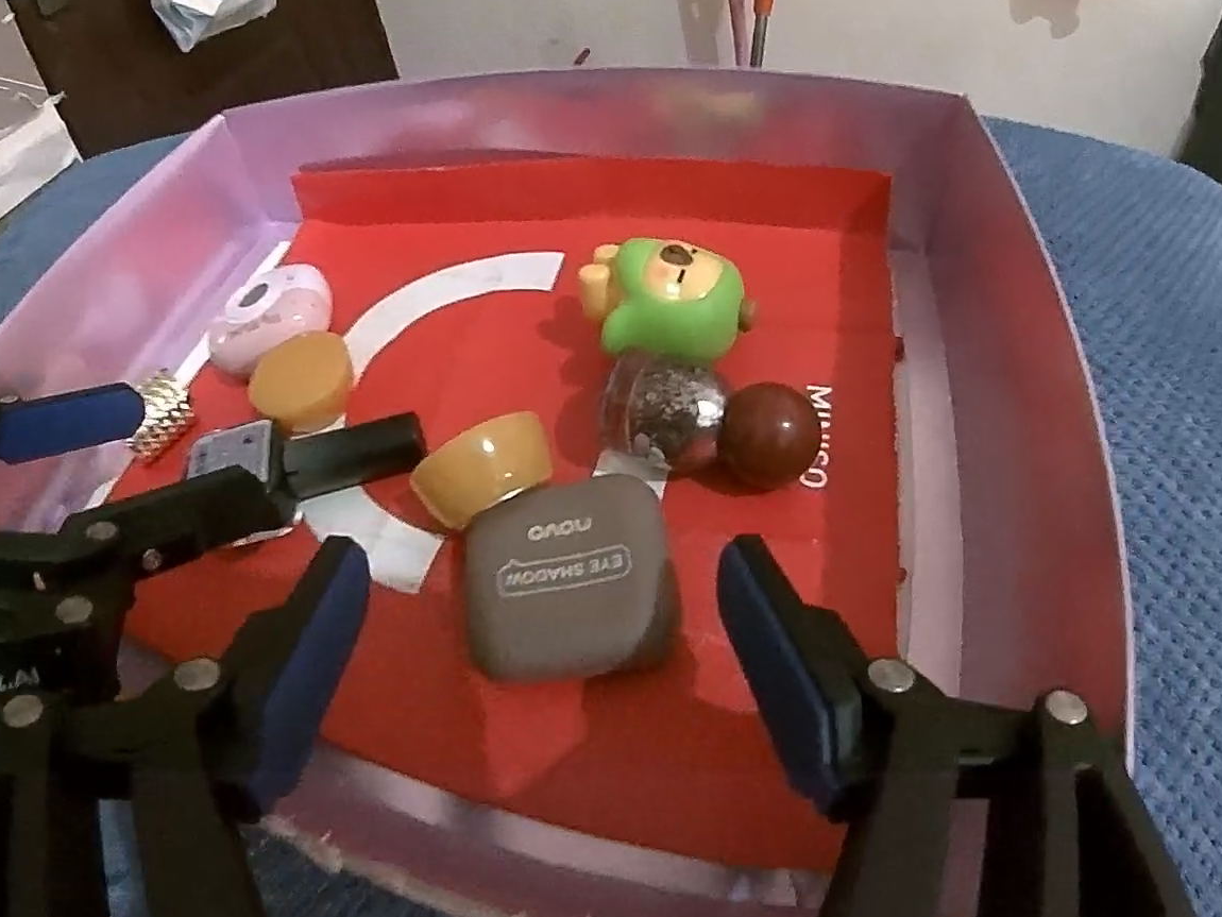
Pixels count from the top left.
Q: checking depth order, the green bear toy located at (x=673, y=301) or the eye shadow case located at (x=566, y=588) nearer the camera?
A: The eye shadow case.
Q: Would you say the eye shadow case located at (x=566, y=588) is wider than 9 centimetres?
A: No.
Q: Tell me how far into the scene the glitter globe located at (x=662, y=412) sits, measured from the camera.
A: 16.0 centimetres.
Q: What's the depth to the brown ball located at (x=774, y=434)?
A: 15.0 centimetres.
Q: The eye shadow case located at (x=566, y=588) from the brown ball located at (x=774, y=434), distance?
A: 6.2 centimetres.
